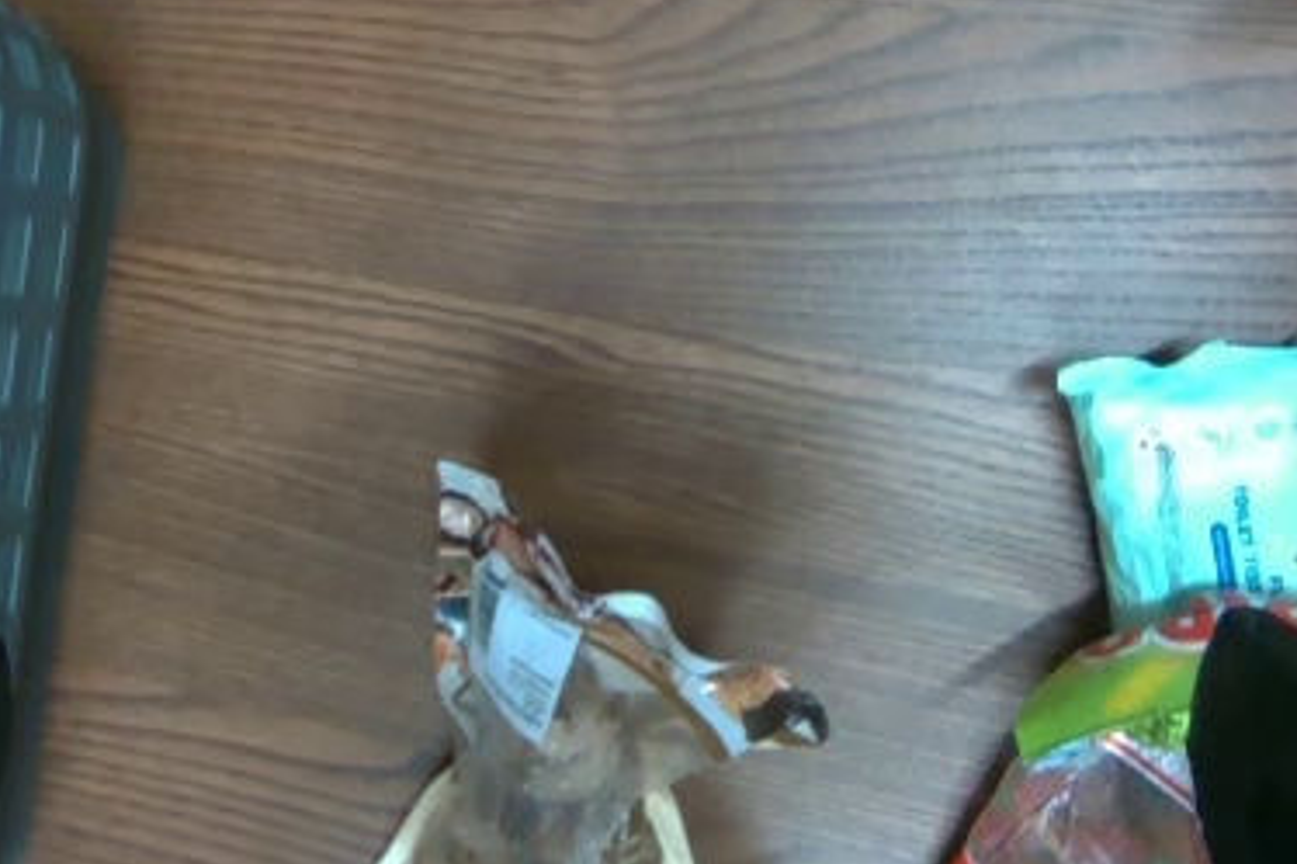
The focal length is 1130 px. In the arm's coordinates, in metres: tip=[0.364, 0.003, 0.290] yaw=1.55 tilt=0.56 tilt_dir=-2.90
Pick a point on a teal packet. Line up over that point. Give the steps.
Teal packet: at (1215, 432)
Spot straight below the gripper: (722, 448)
Offset right in the image ≈ 0.144 m
Offset up in the image ≈ 0.009 m
Image right, in the arm's axes = (cos(yaw), sin(yaw)) = (cos(1.55), sin(1.55)) = (0.021, 1.000)
Image up, in the arm's axes = (-sin(yaw), cos(yaw)) = (-1.000, 0.021)
Move = offset right * image right + offset up * image up = 0.144 * (0.021, 1.000) + 0.009 * (-1.000, 0.021) = (-0.006, 0.144) m
New position = tip + move = (0.364, 0.003) + (-0.006, 0.144) = (0.358, 0.147) m
Distance to move = sqrt((-0.006)^2 + 0.144^2) = 0.144 m
Lined up before the move (within 0.02 m)? 0.144 >= 0.02, so no
